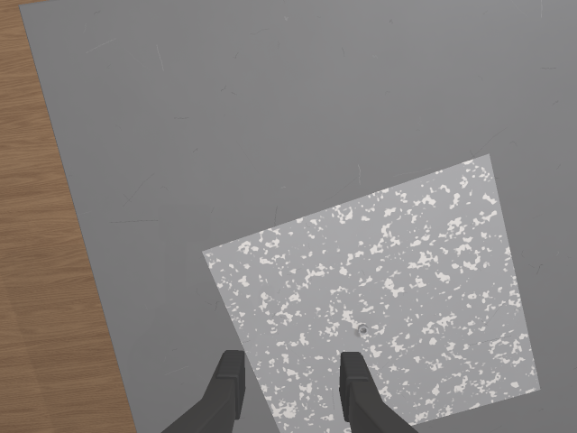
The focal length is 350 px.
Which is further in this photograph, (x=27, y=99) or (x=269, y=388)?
(x=27, y=99)

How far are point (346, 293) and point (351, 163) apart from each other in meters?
0.13

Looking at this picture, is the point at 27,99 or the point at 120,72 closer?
the point at 120,72

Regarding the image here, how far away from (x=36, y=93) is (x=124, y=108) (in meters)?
0.84

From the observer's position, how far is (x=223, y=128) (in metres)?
0.32

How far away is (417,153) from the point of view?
32.3cm

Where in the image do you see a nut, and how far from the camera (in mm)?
[364, 331], 364 mm

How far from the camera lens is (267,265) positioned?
0.35 meters

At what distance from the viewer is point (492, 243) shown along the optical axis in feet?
1.12

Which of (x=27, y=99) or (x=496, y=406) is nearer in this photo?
(x=496, y=406)

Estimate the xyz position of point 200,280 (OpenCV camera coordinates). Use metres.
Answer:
(-0.090, 0.066, 0.355)

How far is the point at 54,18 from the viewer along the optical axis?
299mm

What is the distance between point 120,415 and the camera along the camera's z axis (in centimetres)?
116.5

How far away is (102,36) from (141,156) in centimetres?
10.6

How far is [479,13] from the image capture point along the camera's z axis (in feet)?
0.97

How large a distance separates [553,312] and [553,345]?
40 mm

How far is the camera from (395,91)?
311 mm

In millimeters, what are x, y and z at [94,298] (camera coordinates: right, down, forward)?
(-597, 251, 1065)
